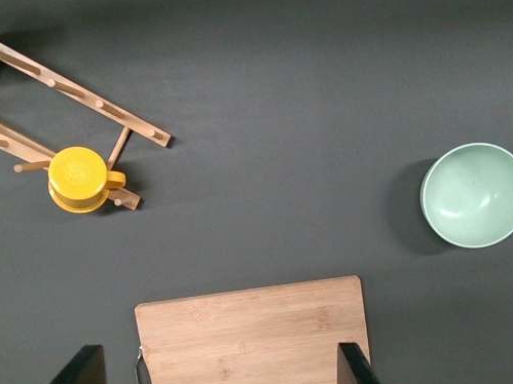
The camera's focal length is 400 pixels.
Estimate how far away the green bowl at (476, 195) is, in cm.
52.7
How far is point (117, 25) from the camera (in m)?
0.56
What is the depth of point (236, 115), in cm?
56.5
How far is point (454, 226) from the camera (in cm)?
54.7
